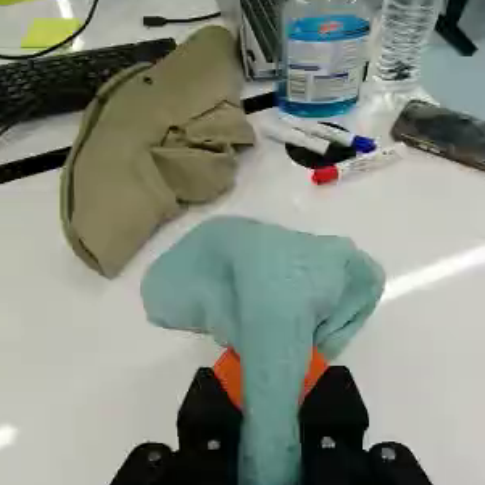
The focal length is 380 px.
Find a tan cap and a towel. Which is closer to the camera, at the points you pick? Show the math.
Tan cap: at (150, 155), depth: about 41.3 cm
Towel: at (268, 284), depth: about 13.3 cm
Compare the depths: 13.3 < 41.3
Answer: towel
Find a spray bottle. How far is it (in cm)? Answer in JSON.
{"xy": [321, 41], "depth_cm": 42.7}
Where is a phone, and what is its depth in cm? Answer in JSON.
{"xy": [463, 139], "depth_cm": 46.9}
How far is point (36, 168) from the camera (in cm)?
47.8
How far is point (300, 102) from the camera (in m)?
0.488
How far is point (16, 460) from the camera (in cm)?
29.7
